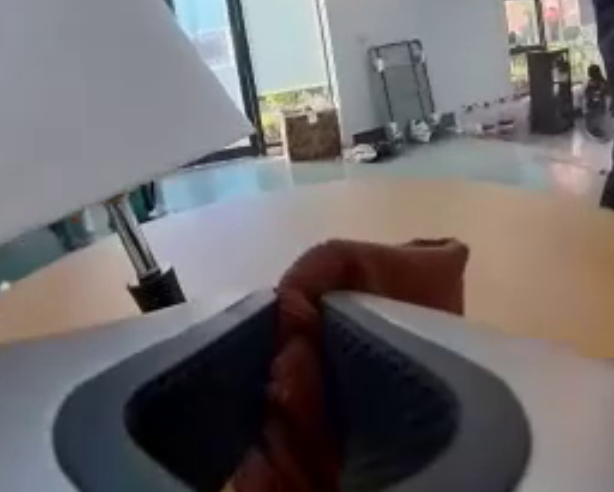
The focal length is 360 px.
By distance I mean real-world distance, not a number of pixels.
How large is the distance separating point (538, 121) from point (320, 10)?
2.899 m

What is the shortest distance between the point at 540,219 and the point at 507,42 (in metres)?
4.307

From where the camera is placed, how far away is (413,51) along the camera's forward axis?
3344mm

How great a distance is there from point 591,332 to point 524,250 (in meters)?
0.158

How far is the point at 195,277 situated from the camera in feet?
1.688

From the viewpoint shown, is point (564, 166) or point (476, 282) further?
point (564, 166)

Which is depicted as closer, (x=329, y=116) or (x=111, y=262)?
(x=111, y=262)

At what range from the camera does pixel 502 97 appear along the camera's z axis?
3779 millimetres

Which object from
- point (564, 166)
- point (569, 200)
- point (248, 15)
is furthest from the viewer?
point (248, 15)

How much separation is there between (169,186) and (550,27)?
5095 mm

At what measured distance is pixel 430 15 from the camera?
3253 millimetres

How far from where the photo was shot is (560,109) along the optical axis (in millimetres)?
3452

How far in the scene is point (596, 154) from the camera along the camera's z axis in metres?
2.814

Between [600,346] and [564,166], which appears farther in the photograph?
[564,166]

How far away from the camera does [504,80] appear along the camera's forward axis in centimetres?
369.4

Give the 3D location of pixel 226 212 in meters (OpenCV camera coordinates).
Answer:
(-0.161, -0.063, 0.726)

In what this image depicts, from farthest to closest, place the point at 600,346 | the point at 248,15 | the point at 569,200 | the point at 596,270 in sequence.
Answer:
the point at 248,15 > the point at 569,200 > the point at 596,270 > the point at 600,346

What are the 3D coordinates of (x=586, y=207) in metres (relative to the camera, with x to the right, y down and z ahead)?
(0.420, -0.029, 0.476)

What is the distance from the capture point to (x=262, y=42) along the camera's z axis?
344.2cm

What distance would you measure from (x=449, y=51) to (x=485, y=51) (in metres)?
0.499

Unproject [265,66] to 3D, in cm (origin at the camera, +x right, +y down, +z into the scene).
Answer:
(-47.2, -192.6, 357.0)

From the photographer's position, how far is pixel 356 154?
3407 mm

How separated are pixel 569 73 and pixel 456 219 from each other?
172.30 inches
